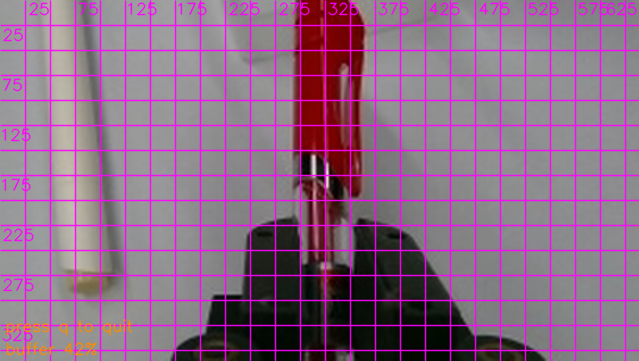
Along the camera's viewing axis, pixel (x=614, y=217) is 6.5 in out.
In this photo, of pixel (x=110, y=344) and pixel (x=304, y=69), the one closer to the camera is pixel (x=304, y=69).
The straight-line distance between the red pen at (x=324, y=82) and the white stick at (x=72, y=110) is 3.7 in.
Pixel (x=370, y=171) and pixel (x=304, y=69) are 2.7 in apart.
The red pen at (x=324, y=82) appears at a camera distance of 4.0 in.
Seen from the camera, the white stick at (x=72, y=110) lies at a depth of 6.3 in.
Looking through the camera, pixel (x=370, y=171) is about 6.6 in away.
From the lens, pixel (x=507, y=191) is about 6.6 in away.
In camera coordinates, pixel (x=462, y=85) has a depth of 7.2 in.
